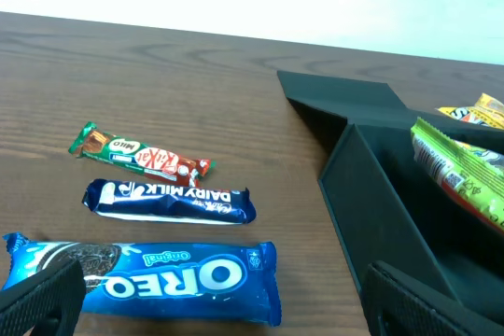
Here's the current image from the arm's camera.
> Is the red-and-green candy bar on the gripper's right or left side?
left
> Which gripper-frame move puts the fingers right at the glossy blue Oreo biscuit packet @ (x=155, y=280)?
3.9cm left / 7.0cm down / 6.5cm forward
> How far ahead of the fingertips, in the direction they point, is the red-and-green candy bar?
18.6cm
